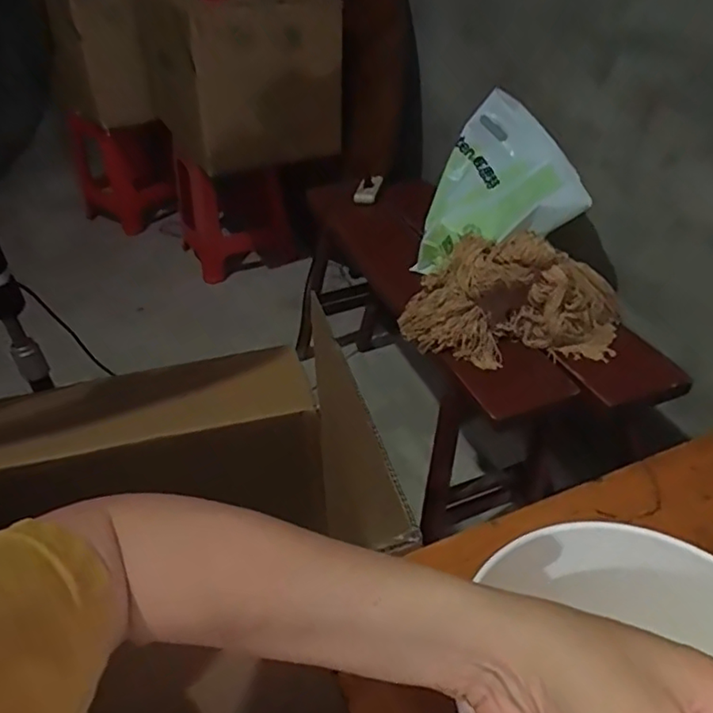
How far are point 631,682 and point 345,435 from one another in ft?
2.851

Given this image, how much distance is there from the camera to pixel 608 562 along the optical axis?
0.340 meters

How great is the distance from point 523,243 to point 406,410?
0.853m

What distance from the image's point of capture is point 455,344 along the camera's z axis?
39.56 inches

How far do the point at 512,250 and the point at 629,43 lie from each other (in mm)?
417

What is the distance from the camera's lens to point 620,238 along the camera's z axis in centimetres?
113.9

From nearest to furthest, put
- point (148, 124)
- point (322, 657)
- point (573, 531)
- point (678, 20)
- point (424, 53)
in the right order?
point (322, 657)
point (573, 531)
point (678, 20)
point (424, 53)
point (148, 124)

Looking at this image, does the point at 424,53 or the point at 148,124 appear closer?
the point at 424,53

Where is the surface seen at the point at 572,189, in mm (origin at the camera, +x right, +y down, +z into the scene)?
(373, -288, 1044)

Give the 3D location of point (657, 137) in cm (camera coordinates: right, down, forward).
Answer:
(49.2, -35.8, 98.7)

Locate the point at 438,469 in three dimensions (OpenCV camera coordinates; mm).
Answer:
(146, 201, 1076)

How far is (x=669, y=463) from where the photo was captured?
0.535 metres

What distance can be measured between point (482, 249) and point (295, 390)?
387 millimetres

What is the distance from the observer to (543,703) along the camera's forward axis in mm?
215

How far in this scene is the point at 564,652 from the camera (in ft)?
0.713

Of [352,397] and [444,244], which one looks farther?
[444,244]

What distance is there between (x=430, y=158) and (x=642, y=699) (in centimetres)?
161.9

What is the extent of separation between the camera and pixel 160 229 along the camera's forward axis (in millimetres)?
2665

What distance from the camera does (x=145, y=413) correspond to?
1.040m

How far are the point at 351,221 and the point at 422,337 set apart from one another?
60.1cm

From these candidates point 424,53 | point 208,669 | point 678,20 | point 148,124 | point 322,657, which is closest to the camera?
point 322,657

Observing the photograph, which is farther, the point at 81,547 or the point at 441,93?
the point at 441,93

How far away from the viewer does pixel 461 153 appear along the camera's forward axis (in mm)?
1193
